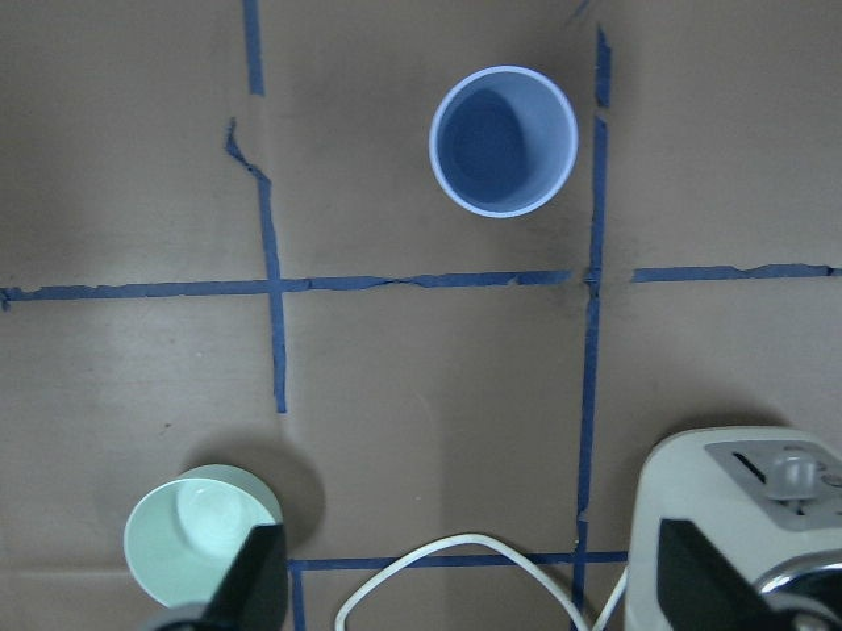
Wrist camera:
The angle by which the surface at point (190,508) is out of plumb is 89°.
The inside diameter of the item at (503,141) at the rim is 2.9 in.
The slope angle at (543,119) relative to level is 85°.
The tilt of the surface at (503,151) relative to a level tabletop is 6°.
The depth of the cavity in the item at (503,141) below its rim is 3.9 in.
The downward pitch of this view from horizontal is 75°.
